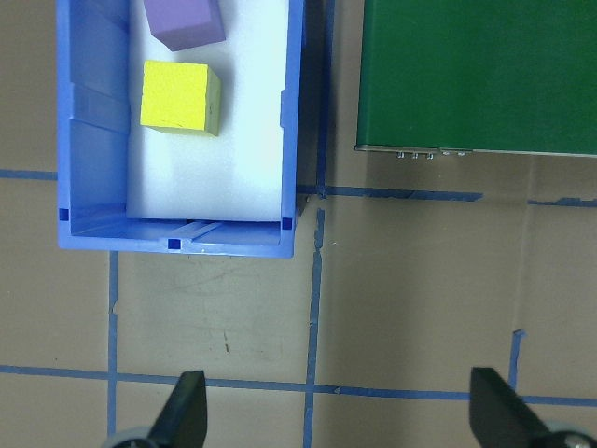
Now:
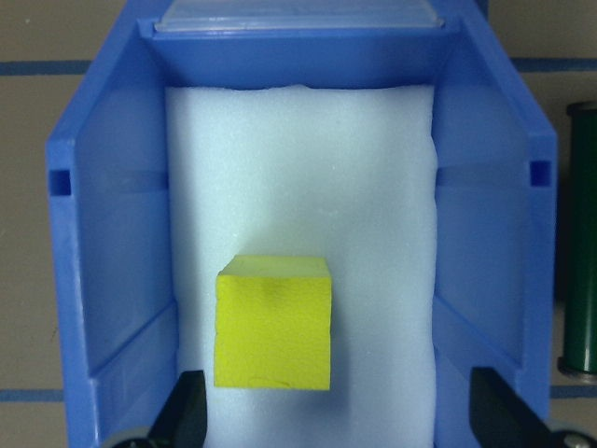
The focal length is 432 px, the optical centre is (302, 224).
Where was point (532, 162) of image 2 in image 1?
out of view
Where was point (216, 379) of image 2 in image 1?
[142, 119]
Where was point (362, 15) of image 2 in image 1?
out of view
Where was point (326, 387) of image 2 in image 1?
[202, 126]
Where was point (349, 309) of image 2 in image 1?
[235, 113]
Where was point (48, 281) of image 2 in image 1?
[53, 100]
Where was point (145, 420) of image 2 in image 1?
[103, 147]
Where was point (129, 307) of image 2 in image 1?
[96, 75]
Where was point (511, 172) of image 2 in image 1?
out of view
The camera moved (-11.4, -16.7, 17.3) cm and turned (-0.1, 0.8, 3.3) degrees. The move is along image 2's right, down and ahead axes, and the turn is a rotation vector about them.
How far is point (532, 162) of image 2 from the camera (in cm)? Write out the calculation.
In image 1: out of view, so can't triangulate
Depth ~ 17.0 cm
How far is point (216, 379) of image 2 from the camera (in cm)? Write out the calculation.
In image 1: (142, 119)
Lens distortion: small
With the camera's turn undone = (142, 119) rotated by (0.1, -0.8, -3.3) degrees = (129, 127)
Shift in y = 127 - 379 = -252 px
Pixels from centre = 127 - 224 = -97 px
Depth = (focal length * move down - pixels from centre * move ahead) / shift = (432 * (-16.7) - (-97) * 17.3) / (-252) = (-7214.4 - (-1678.1)) / (-252) = -5536.3 / (-252) = 22.0 cm
